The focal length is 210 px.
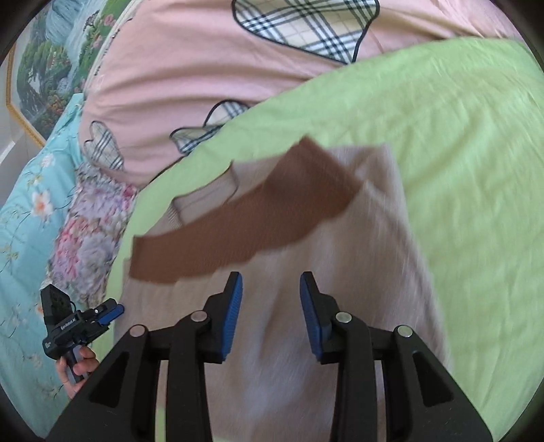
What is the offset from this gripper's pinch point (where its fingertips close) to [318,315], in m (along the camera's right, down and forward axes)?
(0.019, 0.002, -0.048)

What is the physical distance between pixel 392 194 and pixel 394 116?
11.0 cm

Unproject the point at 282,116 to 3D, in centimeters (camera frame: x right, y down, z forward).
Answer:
(1.9, -16.1, 28.1)

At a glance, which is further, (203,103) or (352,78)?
(203,103)

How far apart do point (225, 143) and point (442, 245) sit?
1.120 ft

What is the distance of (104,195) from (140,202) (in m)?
0.169

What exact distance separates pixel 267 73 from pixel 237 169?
0.576ft

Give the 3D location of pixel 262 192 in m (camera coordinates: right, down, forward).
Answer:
(-0.008, -0.034, 0.223)

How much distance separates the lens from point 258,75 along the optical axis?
0.277m

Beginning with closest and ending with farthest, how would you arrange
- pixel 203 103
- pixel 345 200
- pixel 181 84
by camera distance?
pixel 345 200
pixel 181 84
pixel 203 103

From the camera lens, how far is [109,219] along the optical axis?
1.667ft

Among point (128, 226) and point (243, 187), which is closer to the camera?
point (243, 187)

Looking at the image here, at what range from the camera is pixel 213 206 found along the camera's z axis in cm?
28.2

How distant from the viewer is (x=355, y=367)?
0.166 feet

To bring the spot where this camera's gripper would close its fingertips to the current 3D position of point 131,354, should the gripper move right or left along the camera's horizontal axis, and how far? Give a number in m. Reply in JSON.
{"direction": "left", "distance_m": 0.051}

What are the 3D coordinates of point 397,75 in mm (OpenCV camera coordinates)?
(171, -199, 186)

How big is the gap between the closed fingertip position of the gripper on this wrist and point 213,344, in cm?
6.7

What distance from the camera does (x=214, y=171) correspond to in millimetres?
332

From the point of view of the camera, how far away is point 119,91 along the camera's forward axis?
0.925 feet

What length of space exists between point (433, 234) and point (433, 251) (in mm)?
13

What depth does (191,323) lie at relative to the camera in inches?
2.81

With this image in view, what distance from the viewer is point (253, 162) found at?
253 millimetres

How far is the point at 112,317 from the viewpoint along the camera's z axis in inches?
9.62

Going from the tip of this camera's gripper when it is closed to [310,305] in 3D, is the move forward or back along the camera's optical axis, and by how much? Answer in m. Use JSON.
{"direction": "back", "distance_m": 0.041}

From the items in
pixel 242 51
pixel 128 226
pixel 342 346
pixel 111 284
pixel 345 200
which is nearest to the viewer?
pixel 342 346

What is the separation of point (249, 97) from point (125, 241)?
495mm

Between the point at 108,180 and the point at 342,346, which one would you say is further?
the point at 108,180
